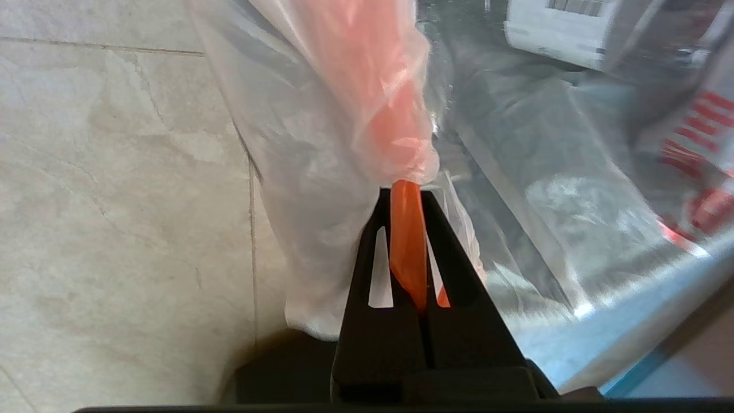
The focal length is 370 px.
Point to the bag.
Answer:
(321,144)

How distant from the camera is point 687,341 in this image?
1.04 m

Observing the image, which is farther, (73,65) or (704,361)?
(704,361)

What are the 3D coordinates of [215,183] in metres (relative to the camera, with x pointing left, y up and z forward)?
(0.167, 0.030, 0.419)

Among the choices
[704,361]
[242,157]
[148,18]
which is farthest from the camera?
[704,361]

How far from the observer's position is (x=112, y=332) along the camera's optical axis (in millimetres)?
498

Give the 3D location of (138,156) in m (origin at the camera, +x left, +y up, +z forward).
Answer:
(0.225, 0.054, 0.370)

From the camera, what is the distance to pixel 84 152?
0.35m

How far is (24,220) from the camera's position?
1.220 ft

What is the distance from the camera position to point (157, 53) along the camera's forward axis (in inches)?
12.66

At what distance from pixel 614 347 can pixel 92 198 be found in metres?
1.24

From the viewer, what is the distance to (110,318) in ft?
1.59

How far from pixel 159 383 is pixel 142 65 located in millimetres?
496

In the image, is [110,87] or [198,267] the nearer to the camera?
[110,87]

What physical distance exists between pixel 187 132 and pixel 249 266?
20.6cm

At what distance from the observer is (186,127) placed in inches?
14.56

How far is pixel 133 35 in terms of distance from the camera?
0.31m

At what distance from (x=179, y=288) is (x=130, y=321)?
0.275ft
